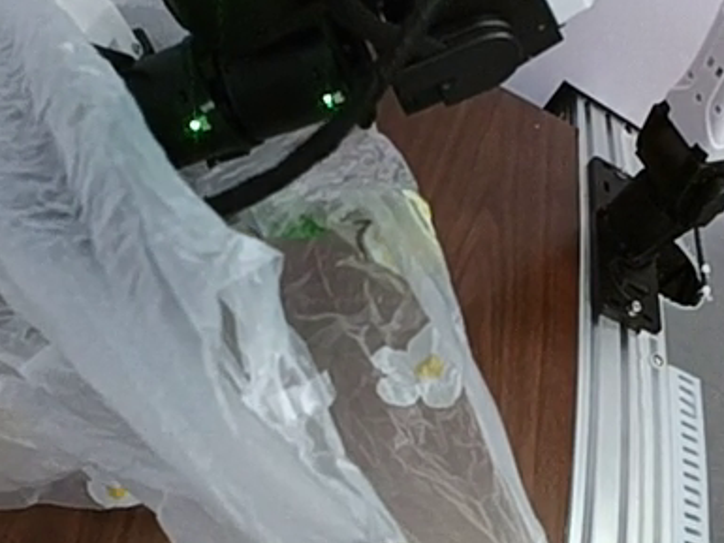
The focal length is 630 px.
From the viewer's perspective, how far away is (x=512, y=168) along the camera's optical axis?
543mm

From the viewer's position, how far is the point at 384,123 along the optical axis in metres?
0.512

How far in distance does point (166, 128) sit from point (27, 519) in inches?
7.46

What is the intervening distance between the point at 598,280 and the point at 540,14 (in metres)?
0.297

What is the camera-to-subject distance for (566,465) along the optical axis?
380 mm

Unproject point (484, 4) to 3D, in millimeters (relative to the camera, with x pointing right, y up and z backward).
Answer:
(47, 103, -227)

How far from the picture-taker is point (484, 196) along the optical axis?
50.6cm

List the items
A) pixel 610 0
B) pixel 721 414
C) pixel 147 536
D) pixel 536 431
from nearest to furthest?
pixel 147 536 < pixel 536 431 < pixel 721 414 < pixel 610 0

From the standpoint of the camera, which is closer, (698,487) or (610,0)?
(698,487)

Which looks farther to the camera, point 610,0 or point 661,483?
point 610,0

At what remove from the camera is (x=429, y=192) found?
1.581ft

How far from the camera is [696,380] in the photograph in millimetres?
473

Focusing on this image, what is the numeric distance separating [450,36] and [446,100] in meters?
0.029

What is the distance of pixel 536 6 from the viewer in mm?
234

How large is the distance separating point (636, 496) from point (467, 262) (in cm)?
20.6

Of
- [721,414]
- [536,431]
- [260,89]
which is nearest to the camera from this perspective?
[260,89]

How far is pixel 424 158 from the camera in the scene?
50.5cm

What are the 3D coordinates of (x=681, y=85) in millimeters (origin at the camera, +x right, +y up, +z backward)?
(230, 132, -403)

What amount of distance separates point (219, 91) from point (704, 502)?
0.425 metres

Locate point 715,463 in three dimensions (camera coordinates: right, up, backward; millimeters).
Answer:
(274, -152, -427)

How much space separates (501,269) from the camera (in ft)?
1.518

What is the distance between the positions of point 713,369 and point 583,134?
27.9cm

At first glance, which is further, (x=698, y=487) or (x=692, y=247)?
(x=692, y=247)
